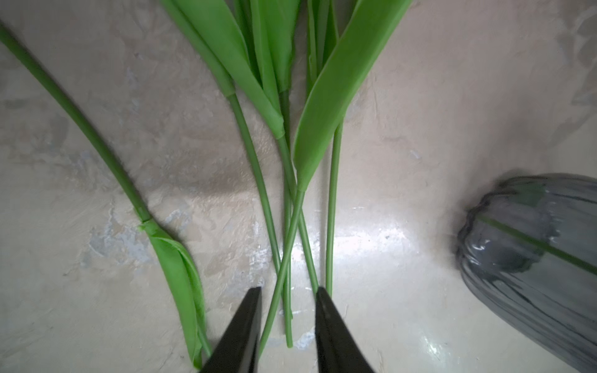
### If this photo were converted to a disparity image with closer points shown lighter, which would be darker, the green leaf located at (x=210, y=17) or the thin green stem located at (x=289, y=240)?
the thin green stem

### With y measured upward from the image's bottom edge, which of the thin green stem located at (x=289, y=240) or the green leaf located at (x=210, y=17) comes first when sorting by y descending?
the green leaf

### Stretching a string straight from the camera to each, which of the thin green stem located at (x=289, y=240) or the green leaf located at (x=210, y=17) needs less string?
the green leaf

